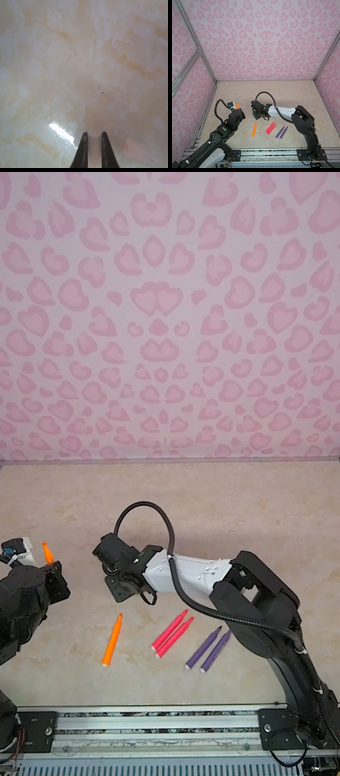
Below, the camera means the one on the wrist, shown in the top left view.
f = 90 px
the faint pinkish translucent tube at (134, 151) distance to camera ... 4 in
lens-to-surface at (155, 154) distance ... 4 in
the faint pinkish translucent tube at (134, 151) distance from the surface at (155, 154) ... 1 in
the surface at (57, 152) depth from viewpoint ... 5 in
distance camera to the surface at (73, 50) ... 5 in
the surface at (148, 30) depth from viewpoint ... 4 in
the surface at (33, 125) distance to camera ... 5 in
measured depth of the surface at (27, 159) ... 5 in
